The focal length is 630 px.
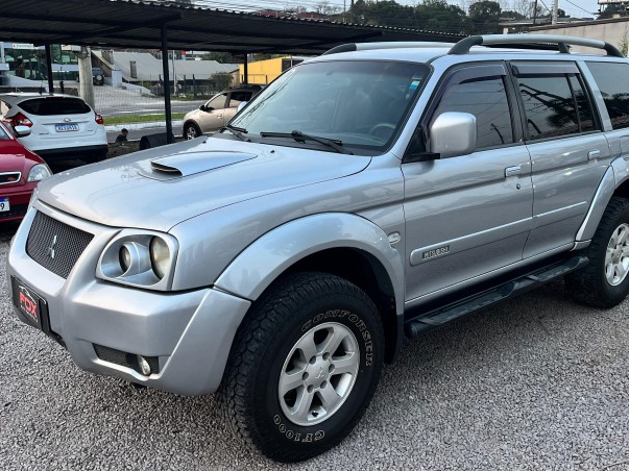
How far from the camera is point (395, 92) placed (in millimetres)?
3531

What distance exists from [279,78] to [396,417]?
241 centimetres

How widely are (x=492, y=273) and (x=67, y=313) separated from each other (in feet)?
7.84

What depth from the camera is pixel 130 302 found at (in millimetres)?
2522

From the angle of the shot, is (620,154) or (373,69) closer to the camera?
(373,69)

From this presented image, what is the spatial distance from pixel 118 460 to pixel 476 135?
246cm

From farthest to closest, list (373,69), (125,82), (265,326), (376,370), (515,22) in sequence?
(125,82), (515,22), (373,69), (376,370), (265,326)

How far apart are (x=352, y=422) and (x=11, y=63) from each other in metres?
74.0

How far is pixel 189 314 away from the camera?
8.14ft

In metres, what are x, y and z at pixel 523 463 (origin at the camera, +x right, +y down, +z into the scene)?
(0.96, 1.05, 2.89)

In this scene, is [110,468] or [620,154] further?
[620,154]

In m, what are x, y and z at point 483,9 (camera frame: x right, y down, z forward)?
(16.22, -21.69, 59.19)

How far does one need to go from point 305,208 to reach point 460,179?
105cm

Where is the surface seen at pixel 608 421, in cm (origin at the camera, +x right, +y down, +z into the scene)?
(152, 96, 320)

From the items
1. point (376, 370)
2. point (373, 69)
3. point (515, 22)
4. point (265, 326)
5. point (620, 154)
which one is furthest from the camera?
point (515, 22)

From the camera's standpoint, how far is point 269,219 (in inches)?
106

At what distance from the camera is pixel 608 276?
15.3 feet

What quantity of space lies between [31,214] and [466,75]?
8.27 ft

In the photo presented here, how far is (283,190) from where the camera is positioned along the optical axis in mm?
2826

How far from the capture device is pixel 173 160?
3.25 meters

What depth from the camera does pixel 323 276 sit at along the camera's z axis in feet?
9.43

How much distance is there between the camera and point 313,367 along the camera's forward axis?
287 centimetres

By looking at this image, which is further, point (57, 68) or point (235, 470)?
point (57, 68)
